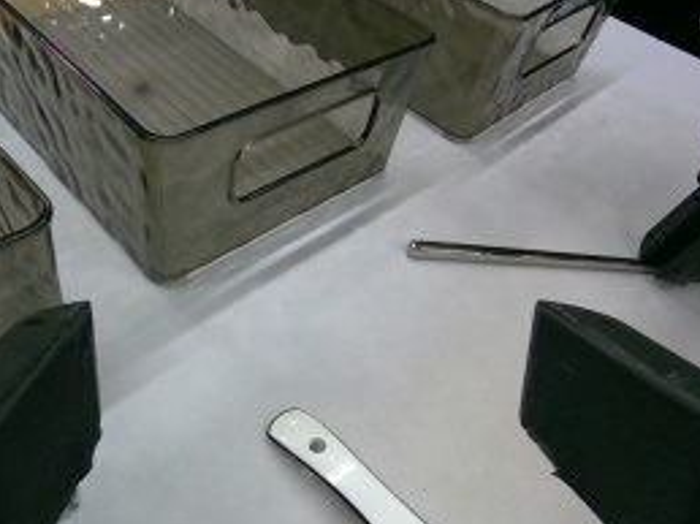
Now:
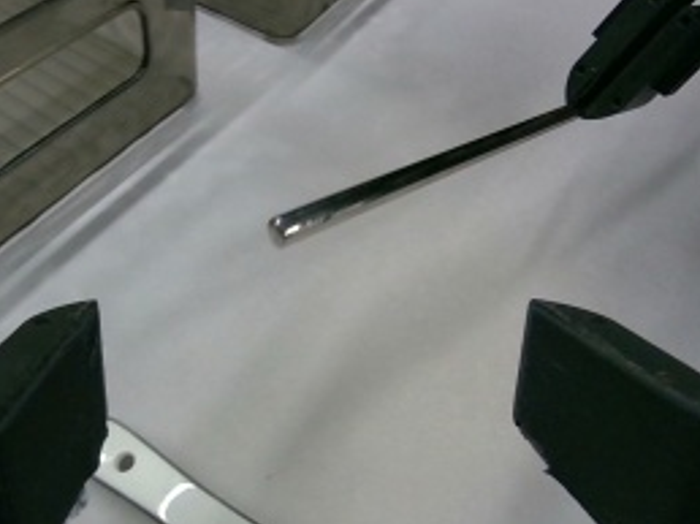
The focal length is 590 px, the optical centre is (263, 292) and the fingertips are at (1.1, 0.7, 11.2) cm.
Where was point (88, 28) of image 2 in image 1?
[340, 103]
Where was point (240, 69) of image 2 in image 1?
[421, 156]
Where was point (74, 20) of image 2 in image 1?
[332, 97]
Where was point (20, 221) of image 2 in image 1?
[239, 239]
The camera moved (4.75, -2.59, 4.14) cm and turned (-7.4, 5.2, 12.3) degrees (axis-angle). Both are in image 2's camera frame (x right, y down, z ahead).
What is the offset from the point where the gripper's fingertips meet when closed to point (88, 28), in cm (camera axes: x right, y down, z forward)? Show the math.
In image 1: (340, 103)
Lens distortion: small
Without the rotation = (340, 103) rotated by (7.4, -5.2, -12.3) degrees = (237, 9)
Disparity in x = 237 − 88 = 149 px
Pixels from centre = 237 − 263 = -26 px
Depth = (focal length × move right − pixels from centre × move ahead) ÷ disparity = (590 × 4.75 − (-26) × 4.14) ÷ 149 = (2802.5 − (-107.64)) ÷ 149 = 2910.14 ÷ 149 = 19.5 cm
Right of the camera = (x − centre x) × depth ÷ focal length = (88 − 263) × 19.5 ÷ 590 = -5.8 cm
Down from the camera = (y − centre y) × depth ÷ focal length = (28 − 292) × 19.5 ÷ 590 = -8.7 cm
Offset = (right, down, depth) − fingertips = (-5.8, -8.7, 19.5) − (1.1, 0.7, 11.2) = (-6.9, -9.4, 8.3) cm
Would closing now pinch that exact spot? no
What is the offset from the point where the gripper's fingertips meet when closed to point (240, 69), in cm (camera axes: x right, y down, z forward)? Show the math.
In image 1: (421, 156)
Lens distortion: small
Without the rotation = (421, 156) rotated by (7.4, -5.2, -12.3) degrees = (329, 50)
Disparity in x = 329 − 240 = 89 px
Pixels from centre = 329 − 263 = 66 px
Depth = (focal length × move right − pixels from centre × move ahead) ÷ disparity = (590 × 4.75 − 66 × 4.14) ÷ 89 = (2802.5 − 273.24) ÷ 89 = 2529.26 ÷ 89 = 28.4 cm
Right of the camera = (x − centre x) × depth ÷ focal length = (240 − 263) × 28.4 ÷ 590 = -1.1 cm
Down from the camera = (y − centre y) × depth ÷ focal length = (69 − 292) × 28.4 ÷ 590 = -10.7 cm
Offset = (right, down, depth) − fingertips = (-1.1, -10.7, 28.4) − (1.1, 0.7, 11.2) = (-2.2, -11.4, 17.2) cm
Would closing now pinch that exact spot? no
